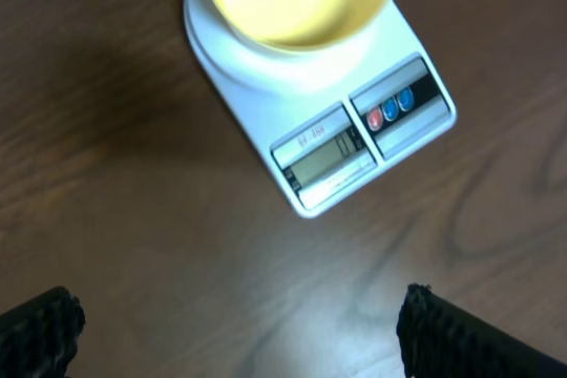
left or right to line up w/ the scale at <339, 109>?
right
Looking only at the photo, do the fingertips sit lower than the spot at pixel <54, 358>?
no
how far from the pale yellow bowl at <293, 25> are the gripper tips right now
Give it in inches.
about 8.3 in
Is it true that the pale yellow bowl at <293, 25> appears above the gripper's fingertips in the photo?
yes
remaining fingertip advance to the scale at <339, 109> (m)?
about 0.188 m
